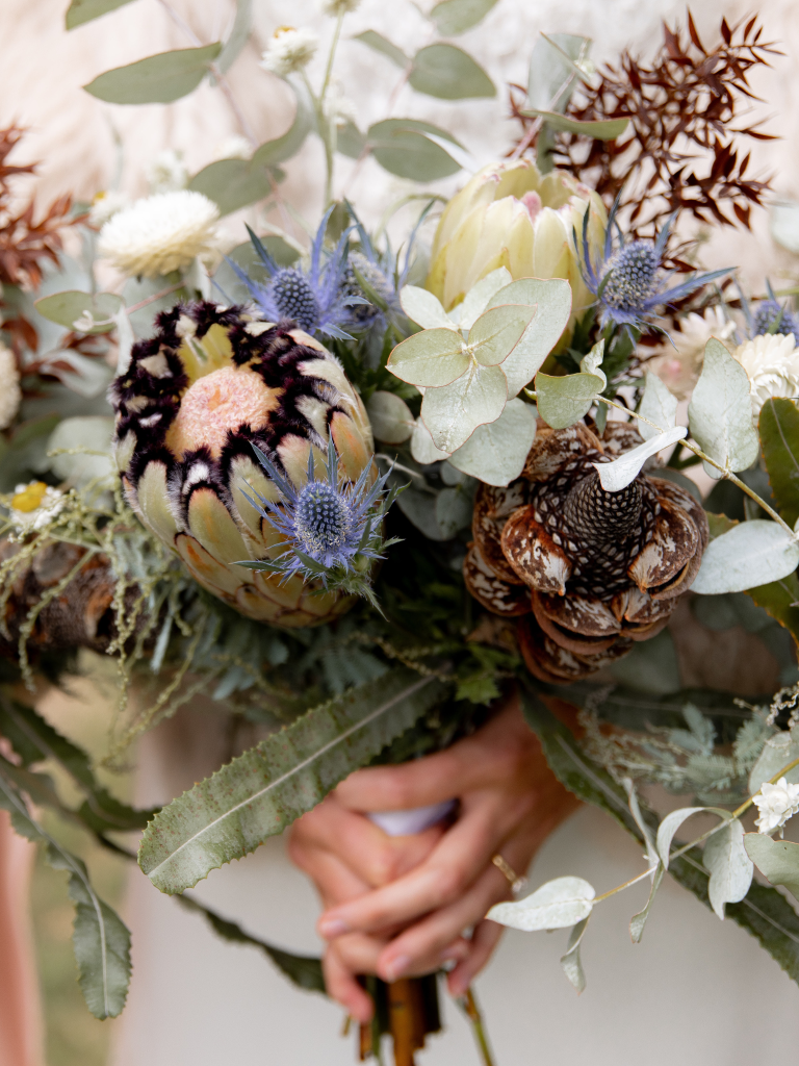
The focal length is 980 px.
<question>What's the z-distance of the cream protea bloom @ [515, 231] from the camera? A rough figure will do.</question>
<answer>352 millimeters</answer>
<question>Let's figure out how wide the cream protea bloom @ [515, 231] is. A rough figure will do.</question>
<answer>65 millimeters</answer>
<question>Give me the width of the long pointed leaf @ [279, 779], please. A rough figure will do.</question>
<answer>33 millimeters</answer>
